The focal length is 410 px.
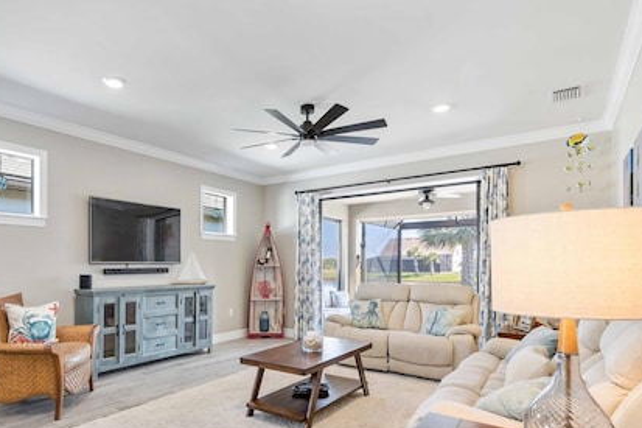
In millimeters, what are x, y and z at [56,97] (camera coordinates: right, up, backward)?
(-2358, 1035, -3461)

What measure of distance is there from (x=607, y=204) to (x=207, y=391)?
4.45 m

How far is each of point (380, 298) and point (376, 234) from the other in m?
4.07

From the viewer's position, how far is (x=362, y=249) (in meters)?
9.23

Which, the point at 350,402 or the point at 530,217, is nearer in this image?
the point at 530,217

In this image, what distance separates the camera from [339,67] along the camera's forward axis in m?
3.29

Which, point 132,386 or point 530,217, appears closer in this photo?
point 530,217

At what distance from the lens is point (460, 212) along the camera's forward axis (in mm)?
8217

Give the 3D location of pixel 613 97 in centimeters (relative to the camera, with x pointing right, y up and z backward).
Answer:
(243, 96, -413)

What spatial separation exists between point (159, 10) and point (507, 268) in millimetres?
2319

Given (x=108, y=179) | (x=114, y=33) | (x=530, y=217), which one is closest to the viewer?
(x=530, y=217)

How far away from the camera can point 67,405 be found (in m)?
2.98

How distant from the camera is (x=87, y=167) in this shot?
14.2 feet

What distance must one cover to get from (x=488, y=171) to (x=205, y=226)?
3.76 metres

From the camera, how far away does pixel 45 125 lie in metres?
3.93

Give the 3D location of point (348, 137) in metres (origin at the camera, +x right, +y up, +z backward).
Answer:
(0.21, 0.67, -3.94)

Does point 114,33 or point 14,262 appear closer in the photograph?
point 114,33

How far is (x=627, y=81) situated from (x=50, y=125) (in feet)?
16.5

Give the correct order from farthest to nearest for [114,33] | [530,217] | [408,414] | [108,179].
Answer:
[108,179] > [408,414] > [114,33] > [530,217]

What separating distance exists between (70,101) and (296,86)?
2058 millimetres

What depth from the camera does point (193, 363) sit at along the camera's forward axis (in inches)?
178

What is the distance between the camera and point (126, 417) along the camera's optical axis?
2.79 m

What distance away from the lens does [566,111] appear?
4485 mm
